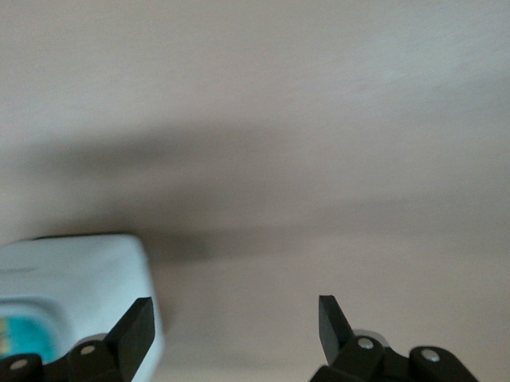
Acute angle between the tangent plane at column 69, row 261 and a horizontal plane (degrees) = 87
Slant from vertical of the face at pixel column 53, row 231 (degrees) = 90
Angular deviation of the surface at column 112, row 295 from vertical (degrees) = 5
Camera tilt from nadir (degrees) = 16
